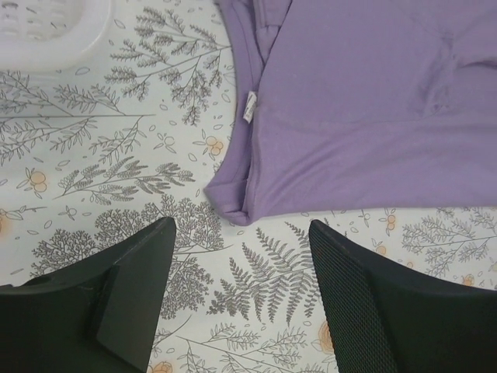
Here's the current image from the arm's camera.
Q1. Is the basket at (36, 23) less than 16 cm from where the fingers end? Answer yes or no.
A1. No.

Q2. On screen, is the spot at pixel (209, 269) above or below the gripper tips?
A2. Below.

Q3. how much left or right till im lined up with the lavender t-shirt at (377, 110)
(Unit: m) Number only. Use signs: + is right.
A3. +0.142

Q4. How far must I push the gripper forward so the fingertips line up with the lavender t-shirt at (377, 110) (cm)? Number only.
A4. 18.7

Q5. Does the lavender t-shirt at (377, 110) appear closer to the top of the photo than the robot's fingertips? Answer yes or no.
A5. Yes.

